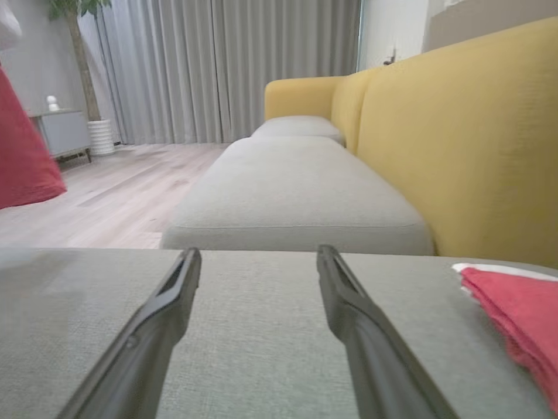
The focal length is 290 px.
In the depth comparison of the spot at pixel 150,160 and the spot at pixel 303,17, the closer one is the spot at pixel 150,160.
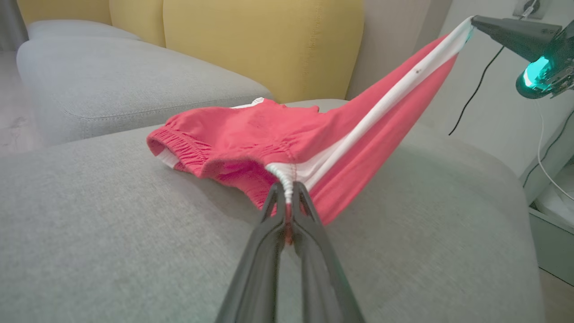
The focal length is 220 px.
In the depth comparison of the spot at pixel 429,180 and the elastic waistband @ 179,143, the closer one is the elastic waistband @ 179,143.
